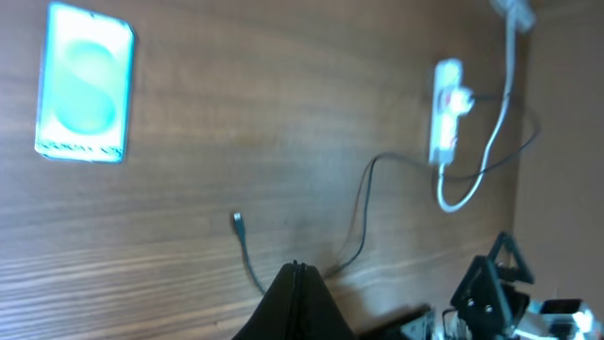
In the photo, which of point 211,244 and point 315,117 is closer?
point 211,244

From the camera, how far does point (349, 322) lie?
0.543m

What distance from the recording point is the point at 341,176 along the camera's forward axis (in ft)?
1.650

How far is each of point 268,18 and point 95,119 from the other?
247 millimetres

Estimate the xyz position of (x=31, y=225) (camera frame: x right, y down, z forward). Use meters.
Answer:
(-0.264, 0.053, 0.295)

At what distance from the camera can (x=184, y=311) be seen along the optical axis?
0.382m

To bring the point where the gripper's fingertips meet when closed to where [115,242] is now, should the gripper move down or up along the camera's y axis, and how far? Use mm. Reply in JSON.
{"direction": "down", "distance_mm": 45}

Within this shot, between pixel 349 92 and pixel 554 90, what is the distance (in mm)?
639

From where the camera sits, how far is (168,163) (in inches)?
14.10

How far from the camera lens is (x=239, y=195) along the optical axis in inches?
16.10

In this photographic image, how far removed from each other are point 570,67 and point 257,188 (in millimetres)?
846

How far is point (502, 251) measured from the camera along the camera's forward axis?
46.1 cm

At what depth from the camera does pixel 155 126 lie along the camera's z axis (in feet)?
1.140

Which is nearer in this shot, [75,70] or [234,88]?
[75,70]

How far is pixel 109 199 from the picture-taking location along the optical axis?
0.329m

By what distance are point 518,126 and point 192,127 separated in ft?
2.817

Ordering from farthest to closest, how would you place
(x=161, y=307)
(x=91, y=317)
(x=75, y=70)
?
(x=161, y=307), (x=91, y=317), (x=75, y=70)

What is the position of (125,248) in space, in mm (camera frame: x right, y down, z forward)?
(-199, 87, 340)

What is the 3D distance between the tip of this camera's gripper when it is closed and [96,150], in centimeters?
30.8

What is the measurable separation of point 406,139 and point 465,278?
27.2 centimetres

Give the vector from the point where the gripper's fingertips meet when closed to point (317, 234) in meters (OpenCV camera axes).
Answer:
(0.024, 0.067, 0.391)

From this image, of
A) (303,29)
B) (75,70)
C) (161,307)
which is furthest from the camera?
(303,29)

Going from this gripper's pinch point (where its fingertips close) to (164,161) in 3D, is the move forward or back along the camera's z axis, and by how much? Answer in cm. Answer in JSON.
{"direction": "forward", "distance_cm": 26.1}

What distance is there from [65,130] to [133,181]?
0.263 feet

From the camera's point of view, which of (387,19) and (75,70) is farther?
(387,19)

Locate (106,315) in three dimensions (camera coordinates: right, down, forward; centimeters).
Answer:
(-21.8, 16.1, 33.6)

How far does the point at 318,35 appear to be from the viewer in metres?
0.456
